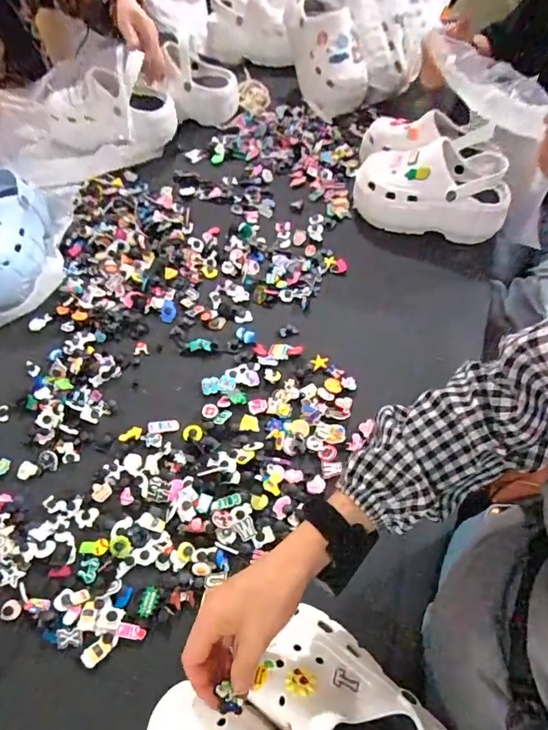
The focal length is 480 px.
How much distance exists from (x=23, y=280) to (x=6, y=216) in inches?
4.25

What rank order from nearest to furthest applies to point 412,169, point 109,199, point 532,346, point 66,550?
point 532,346
point 66,550
point 412,169
point 109,199

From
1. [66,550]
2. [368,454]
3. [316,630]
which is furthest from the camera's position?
[66,550]

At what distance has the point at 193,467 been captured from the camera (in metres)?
0.592

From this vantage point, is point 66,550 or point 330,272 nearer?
point 66,550

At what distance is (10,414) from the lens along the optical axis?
2.150ft

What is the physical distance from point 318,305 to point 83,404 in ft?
1.236

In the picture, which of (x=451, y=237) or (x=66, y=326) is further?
(x=451, y=237)

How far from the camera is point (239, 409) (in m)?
0.643

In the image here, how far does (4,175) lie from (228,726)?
2.894 feet

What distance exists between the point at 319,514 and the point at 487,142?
67.0 cm

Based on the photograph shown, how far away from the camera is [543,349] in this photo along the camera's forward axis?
29.0 centimetres

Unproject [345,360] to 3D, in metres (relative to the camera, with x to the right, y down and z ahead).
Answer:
(0.106, 0.007, 0.712)

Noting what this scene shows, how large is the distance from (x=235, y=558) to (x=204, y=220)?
0.621 metres

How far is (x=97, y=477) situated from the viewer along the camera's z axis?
589 millimetres

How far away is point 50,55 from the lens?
1225 millimetres

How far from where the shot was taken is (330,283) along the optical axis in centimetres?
79.9

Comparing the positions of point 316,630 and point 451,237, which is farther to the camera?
point 451,237

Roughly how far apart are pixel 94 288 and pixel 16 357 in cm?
16.3

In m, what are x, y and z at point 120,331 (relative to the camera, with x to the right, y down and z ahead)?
(-0.230, -0.037, 0.742)

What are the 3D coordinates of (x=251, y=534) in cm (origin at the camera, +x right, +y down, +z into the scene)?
(-2.7, 20.8, 53.5)

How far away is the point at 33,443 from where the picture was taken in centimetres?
62.2

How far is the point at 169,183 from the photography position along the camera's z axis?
38.18 inches
